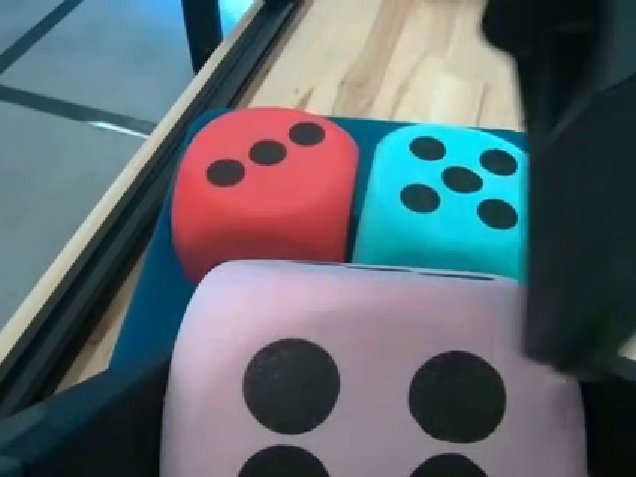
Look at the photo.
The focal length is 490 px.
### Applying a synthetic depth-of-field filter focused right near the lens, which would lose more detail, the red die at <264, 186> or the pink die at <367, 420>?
the red die

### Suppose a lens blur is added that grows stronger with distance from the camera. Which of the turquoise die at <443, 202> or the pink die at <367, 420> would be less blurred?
the pink die

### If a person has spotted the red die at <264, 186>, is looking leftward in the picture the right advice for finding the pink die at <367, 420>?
no

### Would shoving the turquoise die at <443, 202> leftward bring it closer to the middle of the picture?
yes

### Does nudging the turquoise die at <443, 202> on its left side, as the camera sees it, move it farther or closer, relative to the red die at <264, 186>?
farther

